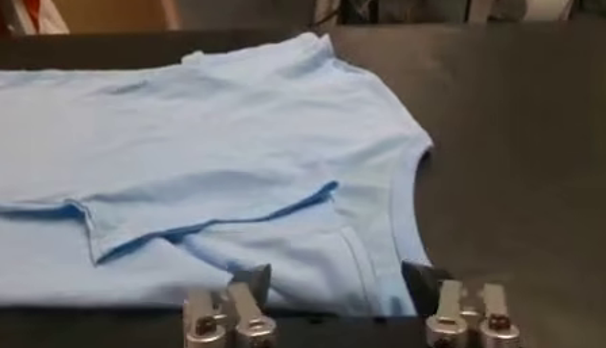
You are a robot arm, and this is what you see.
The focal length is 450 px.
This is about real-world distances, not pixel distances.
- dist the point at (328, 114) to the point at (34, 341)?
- About 28.0cm, straight-line.
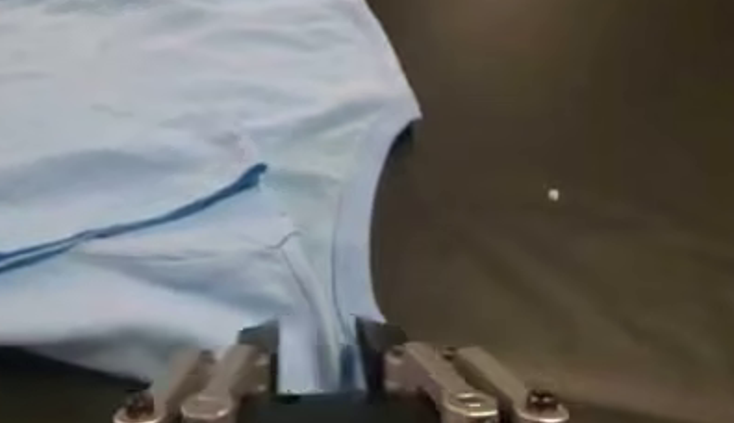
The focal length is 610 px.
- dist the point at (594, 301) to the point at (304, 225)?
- About 13.3cm, straight-line.
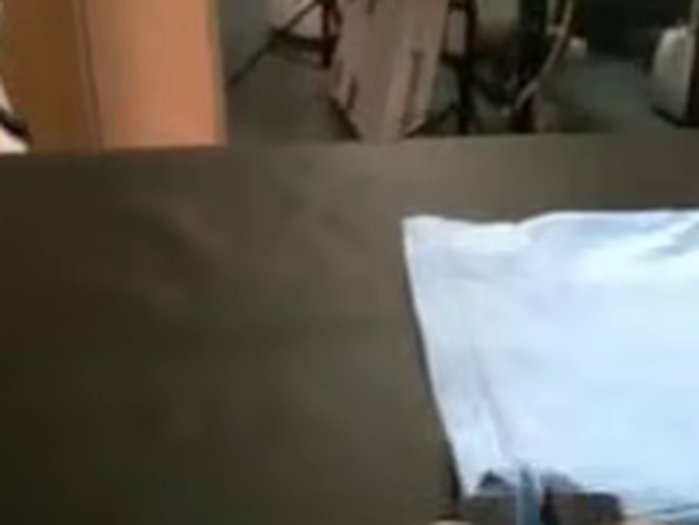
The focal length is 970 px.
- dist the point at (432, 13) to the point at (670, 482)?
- About 230.0cm, straight-line.
